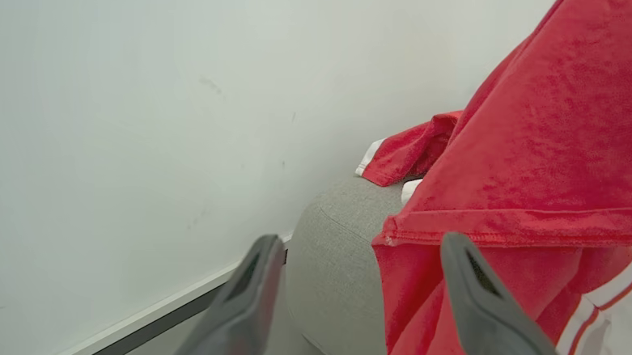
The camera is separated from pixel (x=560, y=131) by 17.8 centimeters.
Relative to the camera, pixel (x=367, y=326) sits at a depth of 48.4 centimeters.
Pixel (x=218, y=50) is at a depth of 64.1 centimeters.
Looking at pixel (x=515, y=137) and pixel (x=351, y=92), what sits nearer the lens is pixel (x=515, y=137).
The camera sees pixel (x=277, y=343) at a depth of 73.4 centimeters.
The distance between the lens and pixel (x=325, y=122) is 85.5 centimeters.
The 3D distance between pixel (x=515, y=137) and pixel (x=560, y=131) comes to 2.0 centimeters.
